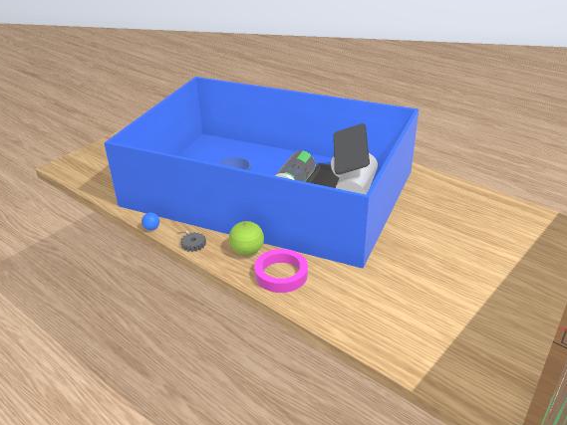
- Please report the distance between the lens and the gear at (193, 242). Use feet. Format: JSON
- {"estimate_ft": 4.1}
- If I'm looking through this camera, how far away is the ball at (150, 221)? Use feet. Format: JSON
- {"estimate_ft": 4.2}
- Does pixel (307, 106) appear closer to the camera than pixel (130, 160) in this picture? Format: JSON
- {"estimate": false}
- Can you tell how far the phone at (351, 149) is from the camera? Use feet. Format: JSON
- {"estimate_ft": 4.3}
- quick check: pixel (261, 113) or pixel (379, 228) closer to cam? Format: JSON
- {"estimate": "pixel (379, 228)"}
